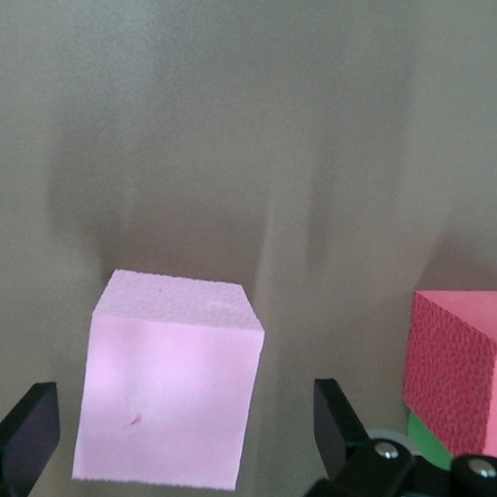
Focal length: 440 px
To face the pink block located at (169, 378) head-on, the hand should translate 0.1 in to the left and 0.6 in up.
